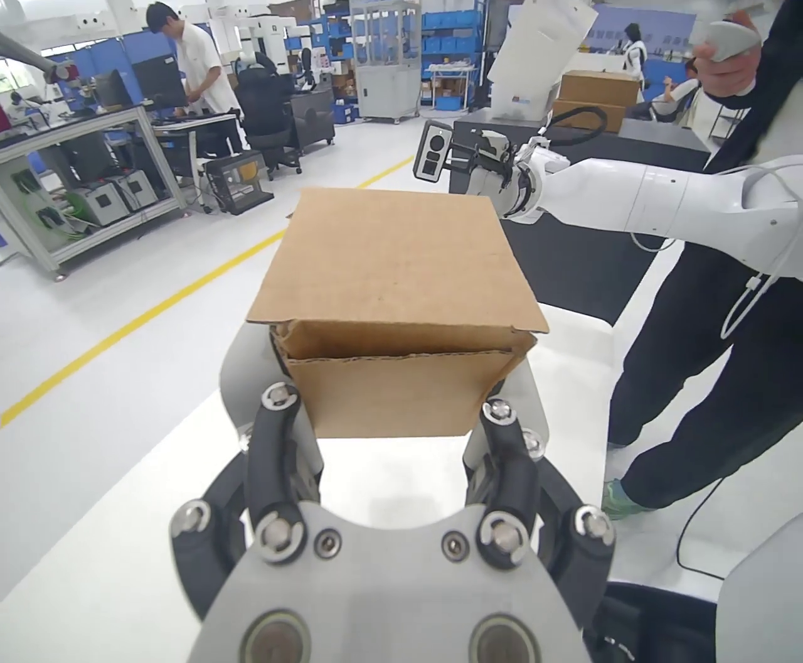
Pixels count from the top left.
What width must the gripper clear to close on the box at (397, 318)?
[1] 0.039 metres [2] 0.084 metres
[2] 0.084 metres
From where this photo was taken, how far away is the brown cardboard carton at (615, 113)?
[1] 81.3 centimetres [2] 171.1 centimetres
[1] 81.3 centimetres
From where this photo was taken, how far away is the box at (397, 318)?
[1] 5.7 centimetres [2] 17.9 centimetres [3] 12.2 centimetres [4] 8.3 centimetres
[4] 8.3 centimetres
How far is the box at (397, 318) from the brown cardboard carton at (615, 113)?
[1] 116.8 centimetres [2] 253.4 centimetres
[1] 116.8 centimetres
